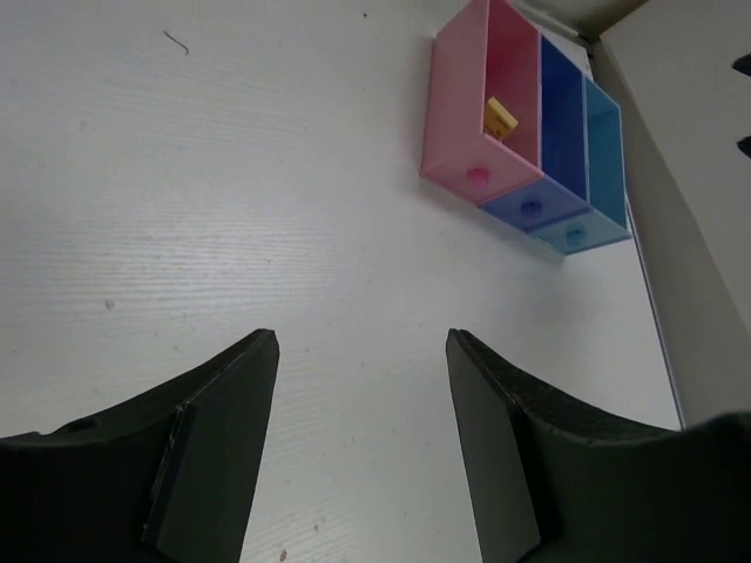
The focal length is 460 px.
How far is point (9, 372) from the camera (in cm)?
21.1
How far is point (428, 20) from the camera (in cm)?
45.7
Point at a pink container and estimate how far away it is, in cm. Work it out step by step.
Position in the image: (462, 70)
Edges: (429, 103), (540, 100)
Size in the image = √((540 − 429)² + (103 − 100)²) = 111 px
Physical size ≈ 10.0 cm
Depth = focal length × physical size ÷ size in the image = 460 × 10.0 ÷ 111 = 41.4 cm
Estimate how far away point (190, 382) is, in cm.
9.7
